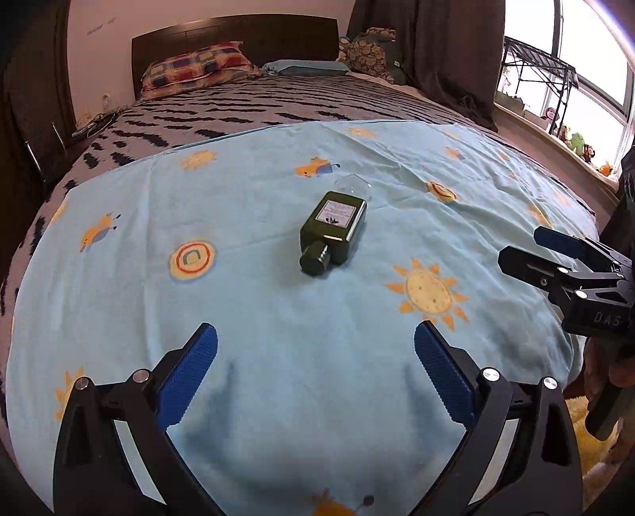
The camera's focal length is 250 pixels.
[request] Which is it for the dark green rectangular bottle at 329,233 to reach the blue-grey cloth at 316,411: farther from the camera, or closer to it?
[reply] closer
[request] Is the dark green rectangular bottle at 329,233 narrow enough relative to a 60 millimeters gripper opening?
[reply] yes
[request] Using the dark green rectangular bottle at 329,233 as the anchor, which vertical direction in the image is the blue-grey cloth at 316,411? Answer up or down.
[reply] down
